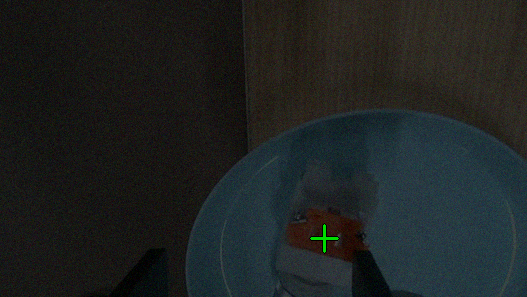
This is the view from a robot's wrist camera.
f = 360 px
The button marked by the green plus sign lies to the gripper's right.
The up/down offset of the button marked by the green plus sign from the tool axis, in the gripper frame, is 0.018 m up.
